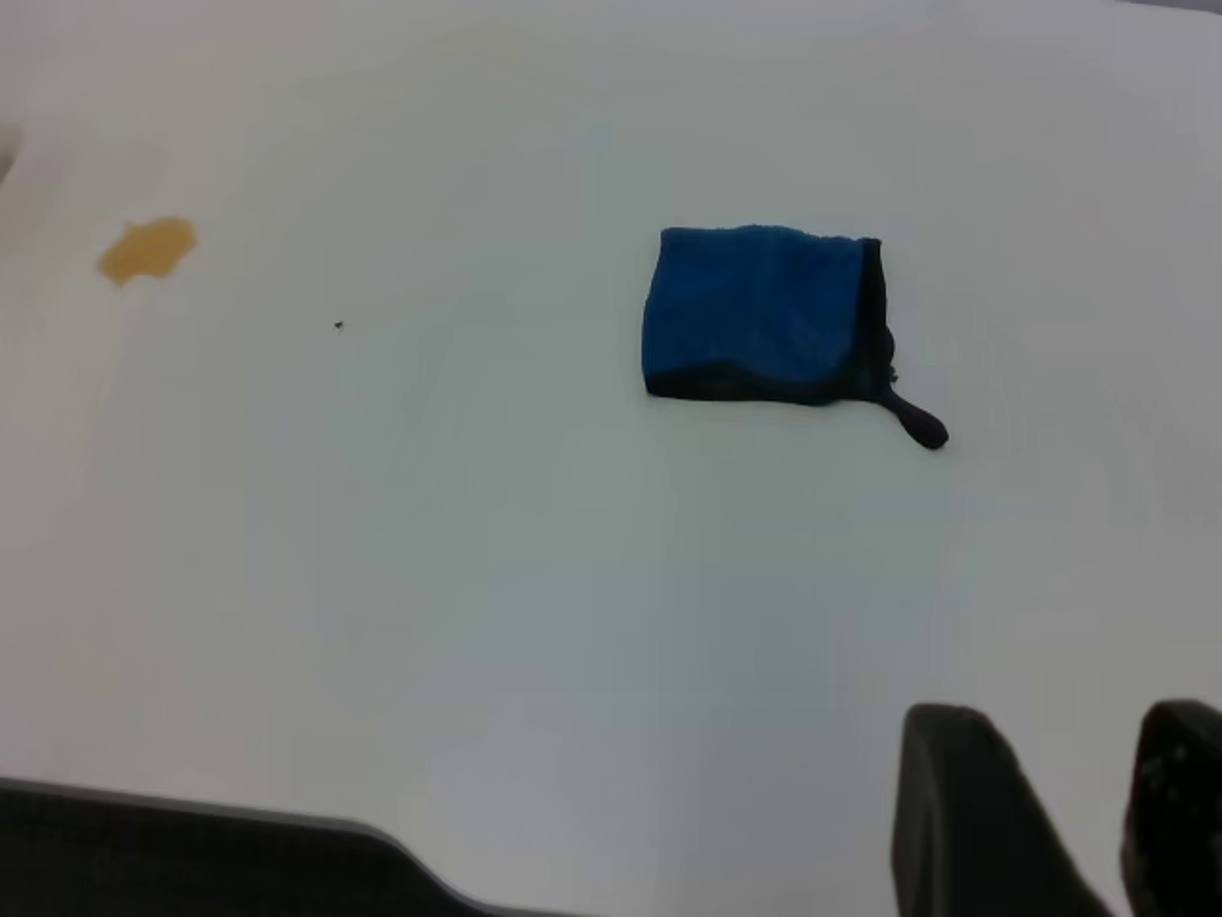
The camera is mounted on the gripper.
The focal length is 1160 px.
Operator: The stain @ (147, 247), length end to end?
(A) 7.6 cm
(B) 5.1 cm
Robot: B
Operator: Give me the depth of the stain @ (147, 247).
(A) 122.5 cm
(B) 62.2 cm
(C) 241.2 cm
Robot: B
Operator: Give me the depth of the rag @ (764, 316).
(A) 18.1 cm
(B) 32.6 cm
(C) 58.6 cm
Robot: C
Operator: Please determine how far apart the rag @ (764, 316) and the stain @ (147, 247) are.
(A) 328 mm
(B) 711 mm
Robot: A
